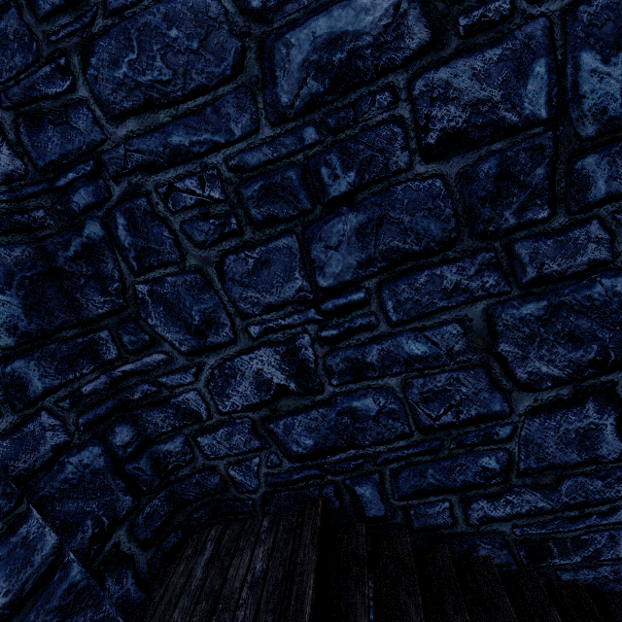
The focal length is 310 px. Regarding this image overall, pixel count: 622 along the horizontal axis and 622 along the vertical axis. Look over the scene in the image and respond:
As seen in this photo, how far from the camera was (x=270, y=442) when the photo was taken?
303cm

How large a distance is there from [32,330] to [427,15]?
368 cm

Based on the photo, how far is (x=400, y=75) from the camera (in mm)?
2105

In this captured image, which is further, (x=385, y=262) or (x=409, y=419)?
(x=409, y=419)

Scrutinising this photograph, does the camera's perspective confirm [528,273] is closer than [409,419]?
Yes

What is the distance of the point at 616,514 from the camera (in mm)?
2758

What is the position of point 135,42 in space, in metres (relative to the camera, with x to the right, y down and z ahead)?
(-1.27, -1.95, 2.26)

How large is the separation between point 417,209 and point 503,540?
10.6 feet

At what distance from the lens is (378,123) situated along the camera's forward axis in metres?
2.20

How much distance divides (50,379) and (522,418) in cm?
393

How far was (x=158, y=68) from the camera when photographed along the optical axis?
7.50 feet

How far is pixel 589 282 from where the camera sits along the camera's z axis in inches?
90.2

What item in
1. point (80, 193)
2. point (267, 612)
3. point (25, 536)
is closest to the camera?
point (25, 536)

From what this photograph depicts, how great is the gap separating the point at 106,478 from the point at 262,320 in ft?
6.42

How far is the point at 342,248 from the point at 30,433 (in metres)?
2.71

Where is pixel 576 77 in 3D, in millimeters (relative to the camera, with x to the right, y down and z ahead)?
(1698, -1493, 1986)

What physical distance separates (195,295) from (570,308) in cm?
300

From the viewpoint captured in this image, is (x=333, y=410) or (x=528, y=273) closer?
(x=528, y=273)

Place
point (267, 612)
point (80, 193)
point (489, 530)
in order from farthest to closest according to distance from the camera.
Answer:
1. point (489, 530)
2. point (80, 193)
3. point (267, 612)

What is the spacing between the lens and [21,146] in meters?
2.54

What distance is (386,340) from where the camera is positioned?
261 cm

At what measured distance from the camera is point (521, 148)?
2.12 m

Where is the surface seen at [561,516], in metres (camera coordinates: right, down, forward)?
(2.28, 1.87, 2.83)
